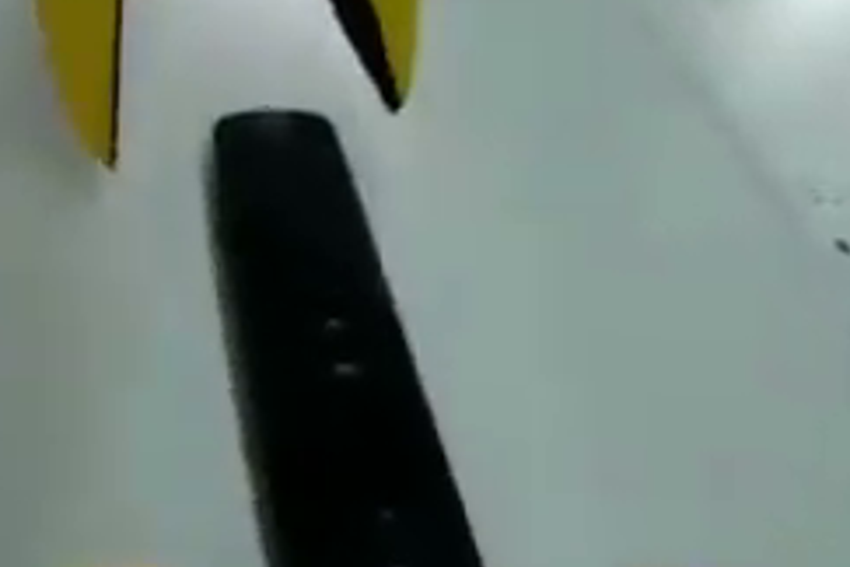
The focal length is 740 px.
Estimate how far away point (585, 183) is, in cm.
25.1
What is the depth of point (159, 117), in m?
0.228
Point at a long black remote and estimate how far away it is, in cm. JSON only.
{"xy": [369, 540], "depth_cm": 13.9}
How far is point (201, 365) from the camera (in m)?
0.172
